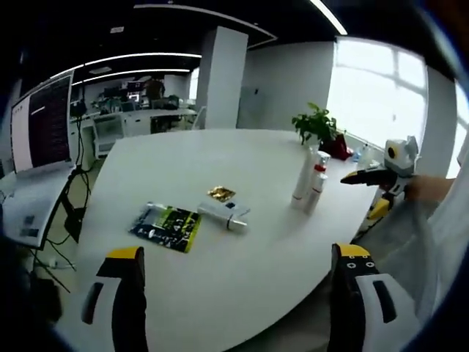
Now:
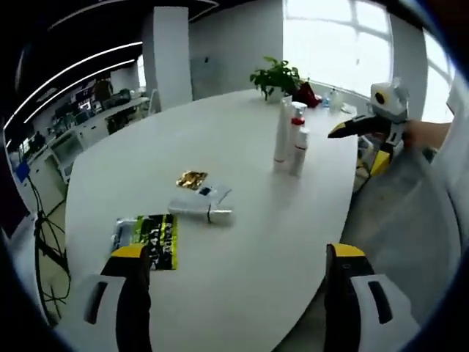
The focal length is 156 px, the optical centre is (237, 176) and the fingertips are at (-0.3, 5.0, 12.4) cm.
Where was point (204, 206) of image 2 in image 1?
[227, 215]
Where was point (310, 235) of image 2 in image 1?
[307, 261]
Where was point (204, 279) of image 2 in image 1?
[209, 268]
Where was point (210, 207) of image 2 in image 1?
[231, 217]
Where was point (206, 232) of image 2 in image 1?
[222, 234]
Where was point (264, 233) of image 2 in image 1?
[268, 248]
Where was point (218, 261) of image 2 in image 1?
[225, 258]
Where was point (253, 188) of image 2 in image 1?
[269, 214]
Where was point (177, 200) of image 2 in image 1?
[206, 204]
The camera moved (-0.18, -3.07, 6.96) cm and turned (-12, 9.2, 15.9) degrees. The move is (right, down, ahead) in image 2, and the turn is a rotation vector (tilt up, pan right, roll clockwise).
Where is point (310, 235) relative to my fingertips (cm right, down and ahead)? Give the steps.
In image 1: (307, 261)
Lens distortion: too large to triangulate
Depth by eye ≈ 24.6 cm
Right of the camera ≈ 13.2 cm
Down from the camera ≈ 10.8 cm
Offset = (right, down, depth) - fingertips = (13.2, 10.8, 24.6) - (-0.3, 5.0, 12.4) = (13.5, 5.8, 12.2) cm
Between the fingers? no
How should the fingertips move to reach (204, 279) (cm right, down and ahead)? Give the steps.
In image 1: (209, 268)
Lens distortion: too large to triangulate
Depth by eye ≈ 19.5 cm
Right of the camera ≈ -5.0 cm
Down from the camera ≈ 15.7 cm
Offset = (right, down, depth) - fingertips = (-5.0, 15.7, 19.5) - (-0.3, 5.0, 12.4) = (-4.7, 10.7, 7.1) cm
Between the fingers? no
